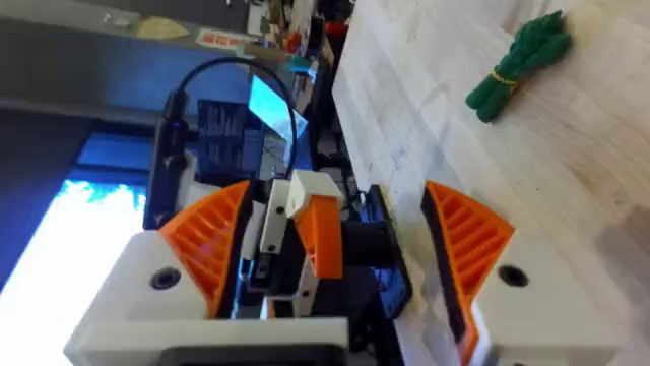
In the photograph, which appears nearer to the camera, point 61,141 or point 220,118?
point 220,118

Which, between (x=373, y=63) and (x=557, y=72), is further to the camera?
(x=373, y=63)

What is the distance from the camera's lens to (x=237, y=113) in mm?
2058

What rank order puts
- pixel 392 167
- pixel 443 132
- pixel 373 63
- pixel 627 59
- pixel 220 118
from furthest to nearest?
pixel 220 118, pixel 373 63, pixel 392 167, pixel 443 132, pixel 627 59

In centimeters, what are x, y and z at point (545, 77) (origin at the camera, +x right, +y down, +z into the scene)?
(17.1, -7.9, 29.3)

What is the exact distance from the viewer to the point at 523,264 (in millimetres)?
113

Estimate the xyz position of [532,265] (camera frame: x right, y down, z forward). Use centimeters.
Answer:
(6.2, 2.7, 11.3)

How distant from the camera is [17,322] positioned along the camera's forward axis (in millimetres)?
2357

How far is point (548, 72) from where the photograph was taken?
11.47 inches

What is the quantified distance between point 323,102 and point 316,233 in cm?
128.0

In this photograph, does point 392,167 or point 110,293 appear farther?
point 392,167

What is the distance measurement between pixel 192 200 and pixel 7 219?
3.14 metres

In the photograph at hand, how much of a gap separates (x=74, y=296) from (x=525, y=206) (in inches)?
122.25

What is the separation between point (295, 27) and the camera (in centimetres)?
322.3

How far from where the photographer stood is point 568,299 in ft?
0.33

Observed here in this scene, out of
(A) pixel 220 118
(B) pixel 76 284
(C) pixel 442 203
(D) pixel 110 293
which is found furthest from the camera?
(B) pixel 76 284

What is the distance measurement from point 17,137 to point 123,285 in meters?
3.90

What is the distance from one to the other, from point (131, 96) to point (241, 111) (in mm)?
1792

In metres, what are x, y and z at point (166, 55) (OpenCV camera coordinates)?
(-1.374, -1.029, 3.121)

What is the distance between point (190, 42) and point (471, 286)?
3590 mm

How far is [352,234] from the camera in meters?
0.50

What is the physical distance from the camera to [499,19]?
359 millimetres

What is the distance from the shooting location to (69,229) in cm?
284.9
